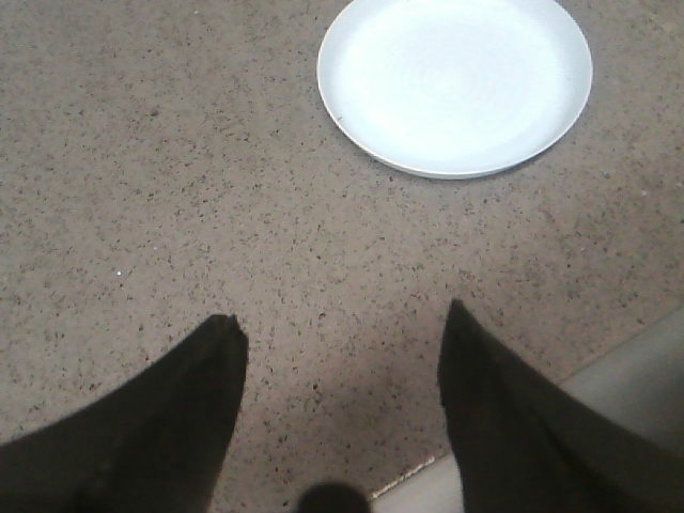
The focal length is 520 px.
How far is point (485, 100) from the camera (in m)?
0.360
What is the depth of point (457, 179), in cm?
32.8
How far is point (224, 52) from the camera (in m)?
0.406
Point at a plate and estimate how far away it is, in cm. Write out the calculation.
Pixel: (453, 80)
Edge pixels: (319, 89), (590, 89)
Span in the image = 590 - 319 = 271 px
Real span ≈ 17.7 cm
Depth = focal length × real span / span in the image = 520 × 17.7 / 271 = 34.0 cm
